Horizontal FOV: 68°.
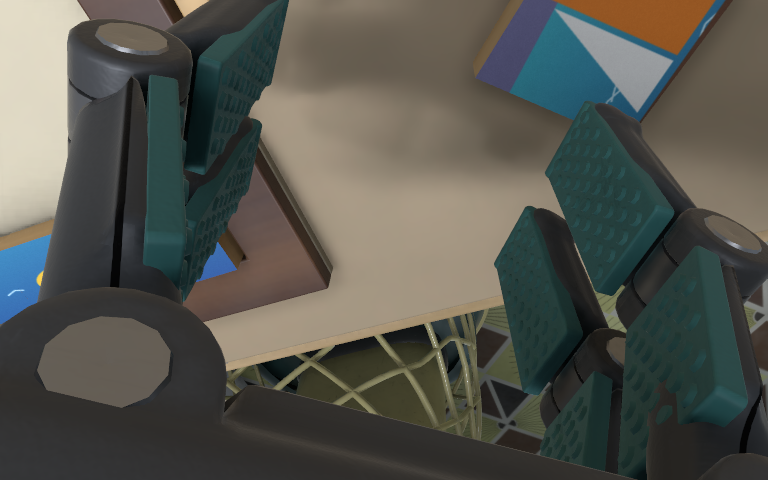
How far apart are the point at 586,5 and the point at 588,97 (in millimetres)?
27

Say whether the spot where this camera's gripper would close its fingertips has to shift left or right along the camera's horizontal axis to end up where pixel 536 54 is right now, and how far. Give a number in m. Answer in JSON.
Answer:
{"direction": "right", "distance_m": 0.039}

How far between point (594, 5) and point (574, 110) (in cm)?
3.0

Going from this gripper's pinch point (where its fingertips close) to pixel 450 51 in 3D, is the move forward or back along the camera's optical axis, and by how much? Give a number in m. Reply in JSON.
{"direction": "forward", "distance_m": 0.053}

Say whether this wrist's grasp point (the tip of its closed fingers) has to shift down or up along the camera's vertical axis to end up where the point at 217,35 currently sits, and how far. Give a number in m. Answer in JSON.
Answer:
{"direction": "up", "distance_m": 0.018}

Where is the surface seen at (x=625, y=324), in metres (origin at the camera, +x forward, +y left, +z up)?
(0.100, -0.042, -0.015)

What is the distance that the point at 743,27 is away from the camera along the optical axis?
0.172 metres

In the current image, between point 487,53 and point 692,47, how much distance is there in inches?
2.23

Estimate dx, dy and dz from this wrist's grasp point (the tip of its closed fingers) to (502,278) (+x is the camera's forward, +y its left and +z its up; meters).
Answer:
(0.021, -0.026, -0.025)

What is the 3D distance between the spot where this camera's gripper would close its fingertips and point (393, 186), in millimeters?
84

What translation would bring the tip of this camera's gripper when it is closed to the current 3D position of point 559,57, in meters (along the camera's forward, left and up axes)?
(0.036, -0.046, 0.038)

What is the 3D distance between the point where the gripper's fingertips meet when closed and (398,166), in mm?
79

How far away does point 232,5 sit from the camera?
0.103 m

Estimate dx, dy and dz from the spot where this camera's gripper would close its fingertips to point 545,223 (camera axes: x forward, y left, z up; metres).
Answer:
(0.012, -0.035, -0.010)

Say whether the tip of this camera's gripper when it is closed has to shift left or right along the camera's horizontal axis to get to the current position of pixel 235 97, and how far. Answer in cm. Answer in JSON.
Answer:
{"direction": "left", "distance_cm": 3.0}

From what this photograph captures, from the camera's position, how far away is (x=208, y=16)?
3.78 inches

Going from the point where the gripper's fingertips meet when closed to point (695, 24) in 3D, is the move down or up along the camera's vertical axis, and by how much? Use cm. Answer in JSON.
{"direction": "up", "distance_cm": 4.5}

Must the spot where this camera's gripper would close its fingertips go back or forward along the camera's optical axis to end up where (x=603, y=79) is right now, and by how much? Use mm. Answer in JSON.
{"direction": "forward", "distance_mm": 39}

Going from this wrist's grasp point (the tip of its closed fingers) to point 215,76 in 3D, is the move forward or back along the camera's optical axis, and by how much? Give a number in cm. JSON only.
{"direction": "back", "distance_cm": 4.3}

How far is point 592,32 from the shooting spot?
0.160 meters
